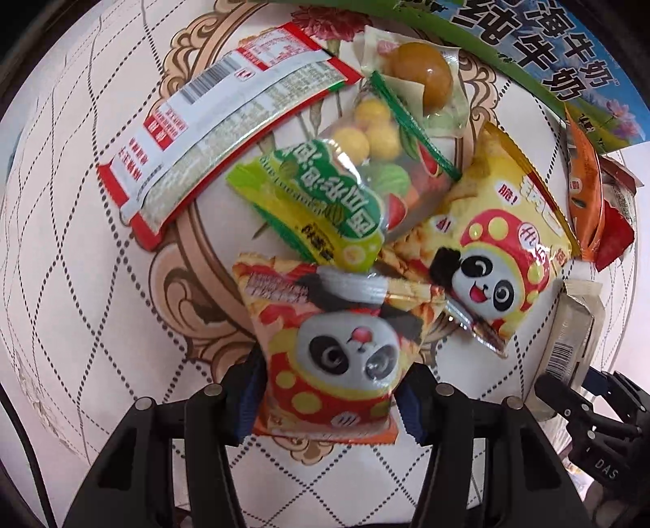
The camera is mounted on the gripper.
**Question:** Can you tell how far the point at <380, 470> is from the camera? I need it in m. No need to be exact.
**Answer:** I'd estimate 0.16 m.

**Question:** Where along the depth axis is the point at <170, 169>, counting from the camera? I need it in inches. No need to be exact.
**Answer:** 5 in, roughly.

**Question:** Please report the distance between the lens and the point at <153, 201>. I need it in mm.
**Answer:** Roughly 116 mm from the viewpoint.

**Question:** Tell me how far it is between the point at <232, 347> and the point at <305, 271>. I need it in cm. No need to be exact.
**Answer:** Best guess: 8 cm.

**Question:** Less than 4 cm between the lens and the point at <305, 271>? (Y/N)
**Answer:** N

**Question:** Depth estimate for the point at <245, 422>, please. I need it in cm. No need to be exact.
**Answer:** Estimated at 7 cm.

